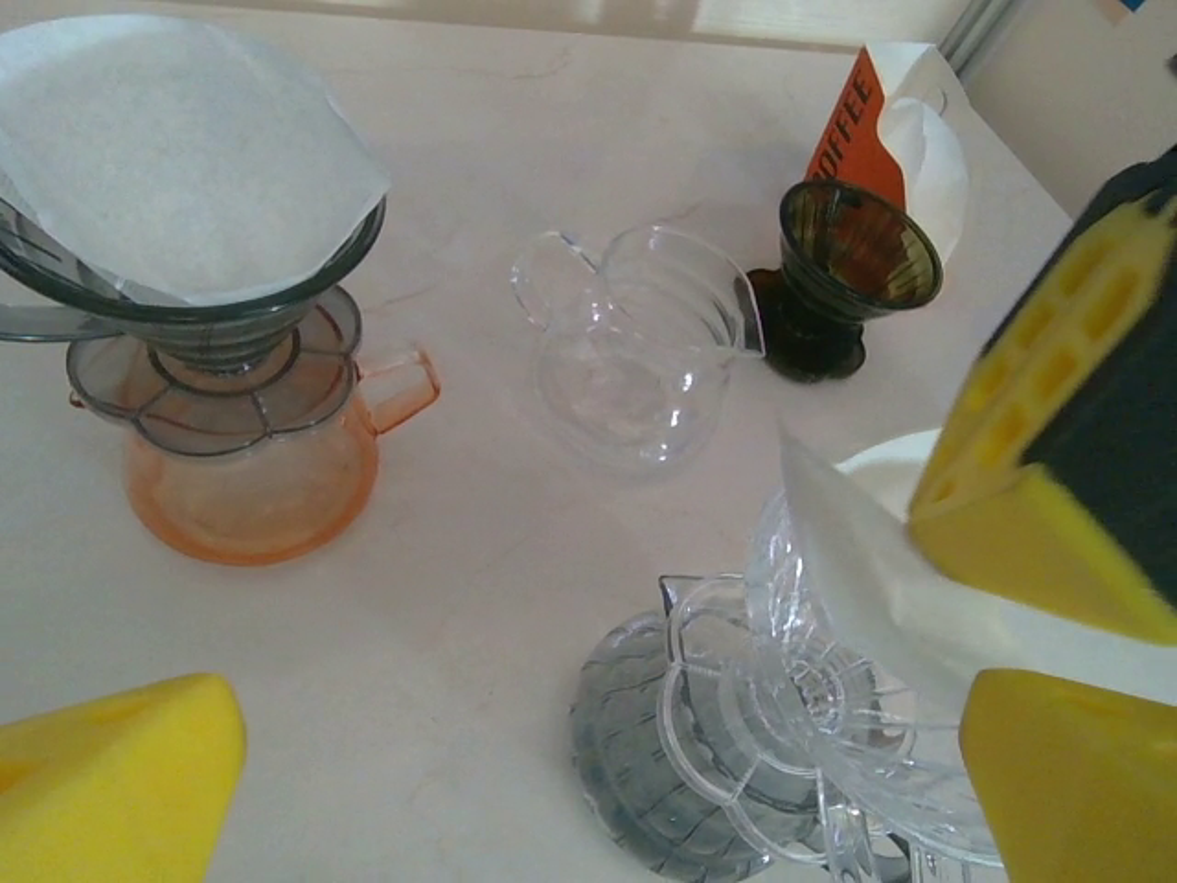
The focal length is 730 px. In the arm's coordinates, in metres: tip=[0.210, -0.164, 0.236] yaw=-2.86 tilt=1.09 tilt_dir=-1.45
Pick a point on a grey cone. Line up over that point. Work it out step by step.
Grey cone: pixel (223, 332)
Going straight down, the gripper lands at: (427, 865)
Gap right in the image ≈ -0.085 m
Gap up in the image ≈ 0.113 m
Image right, in the arm's axes = (cos(yaw), sin(yaw)) = (cos(-2.86), sin(-2.86)) = (-0.961, -0.278)
Image up, in the arm's axes = (-sin(yaw), cos(yaw)) = (0.278, -0.961)
Move = gap right × image right + gap up × image up = -0.085 × (-0.961, -0.278) + 0.113 × (0.278, -0.961) = (0.113, -0.085) m
Target = tip + move = (0.210, -0.164) + (0.113, -0.085) = (0.323, -0.249) m
Length of the move = √(0.113² + (-0.085)²) = 0.141 m
Lined up already (within 0.02 m)? 0.141 ≥ 0.02, so no
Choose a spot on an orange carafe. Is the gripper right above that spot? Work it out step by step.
Orange carafe: pixel (249, 486)
Going straight down, the gripper lands at: (427, 865)
Gap right in the image ≈ -0.098 m
Gap up in the image ≈ 0.146 m
Image right, in the arm's axes = (cos(yaw), sin(yaw)) = (cos(-2.86), sin(-2.86)) = (-0.961, -0.278)
Image up, in the arm's axes = (-sin(yaw), cos(yaw)) = (0.278, -0.961)
Move = gap right × image right + gap up × image up = -0.098 × (-0.961, -0.278) + 0.146 × (0.278, -0.961) = (0.135, -0.113) m
Target = tip + move = (0.210, -0.164) + (0.135, -0.113) = (0.345, -0.277) m
Length of the move = √(0.135² + (-0.113)²) = 0.176 m
Lined up (within 0.02 m)? 0.176 ≥ 0.02, so no
